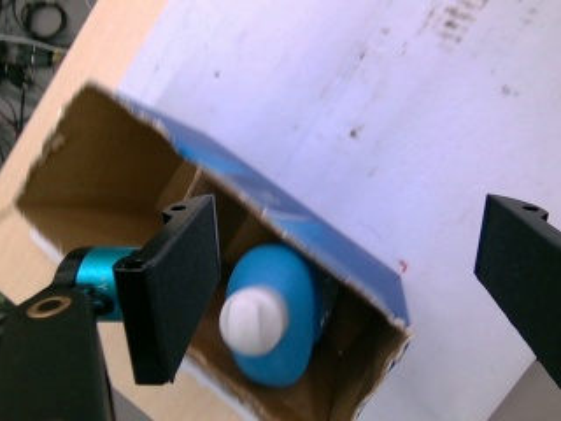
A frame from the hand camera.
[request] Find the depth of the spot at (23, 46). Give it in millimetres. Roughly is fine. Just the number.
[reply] 1272
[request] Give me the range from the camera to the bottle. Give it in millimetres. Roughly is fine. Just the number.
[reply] 187
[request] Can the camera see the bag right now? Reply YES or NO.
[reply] NO
